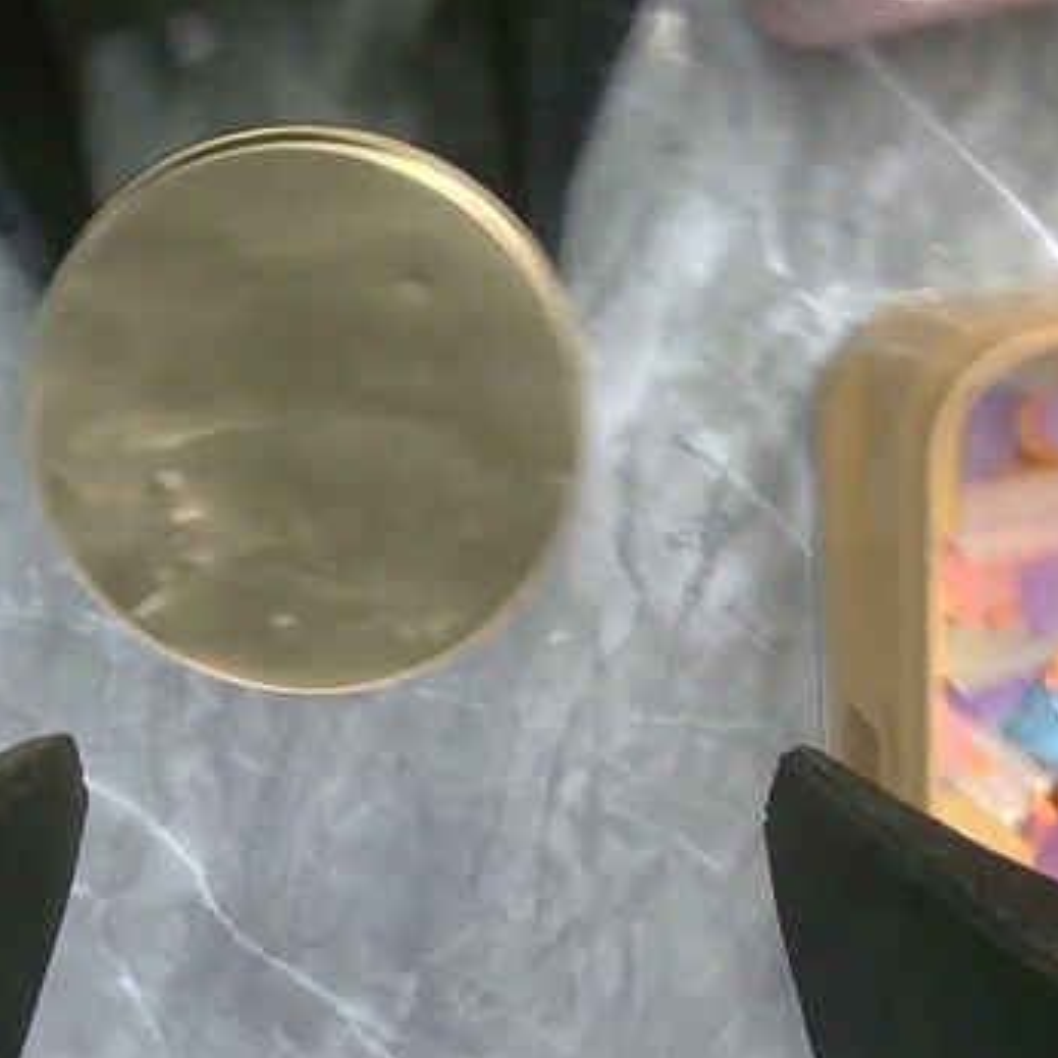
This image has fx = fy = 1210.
To grasp the gold lid, the gripper must open about 3.1 inches.
